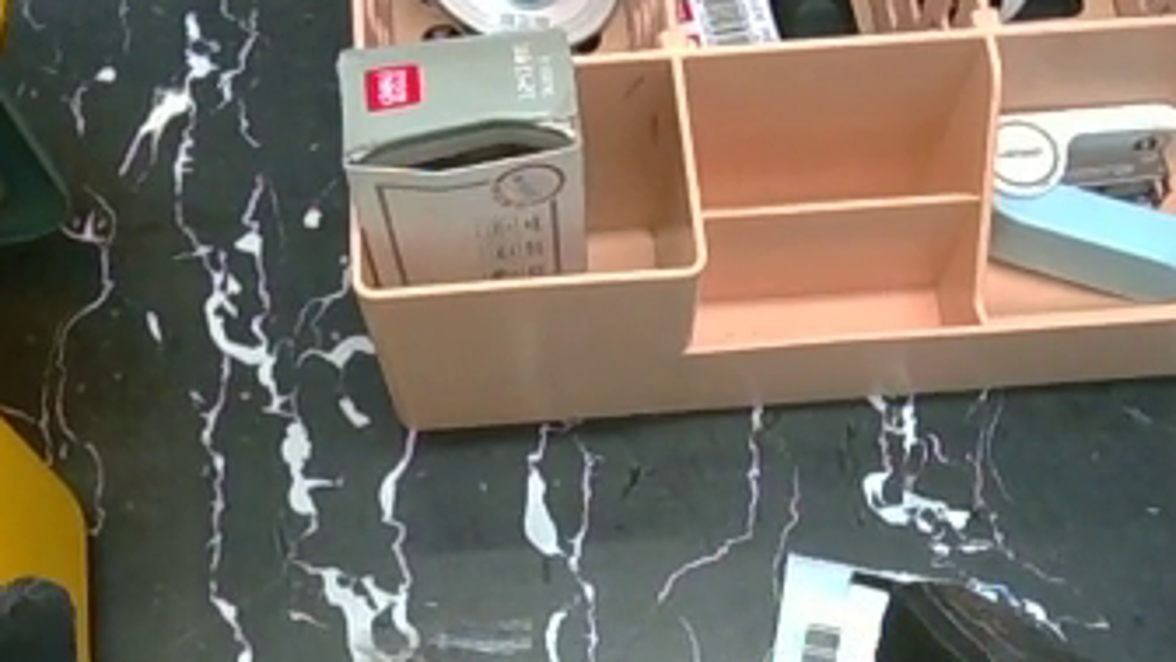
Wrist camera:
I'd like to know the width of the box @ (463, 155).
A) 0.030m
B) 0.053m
B) 0.053m
